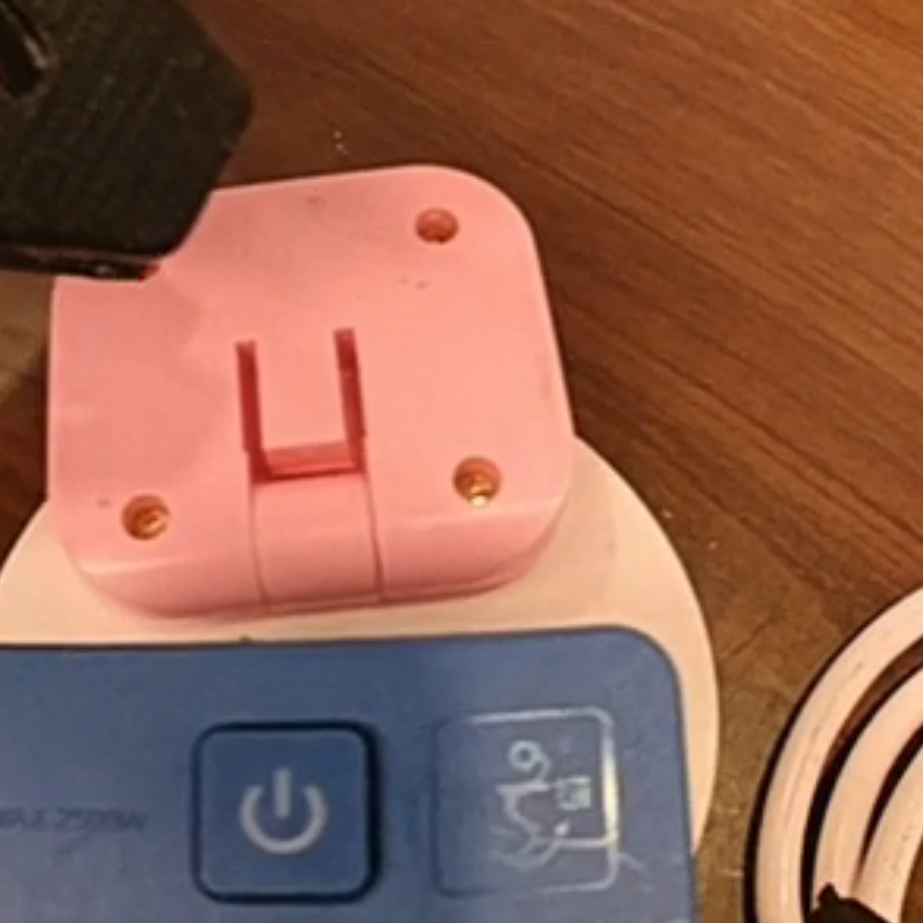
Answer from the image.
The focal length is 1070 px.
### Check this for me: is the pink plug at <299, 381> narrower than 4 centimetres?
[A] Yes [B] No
[B]

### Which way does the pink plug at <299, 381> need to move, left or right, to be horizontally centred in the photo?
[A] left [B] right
[B]

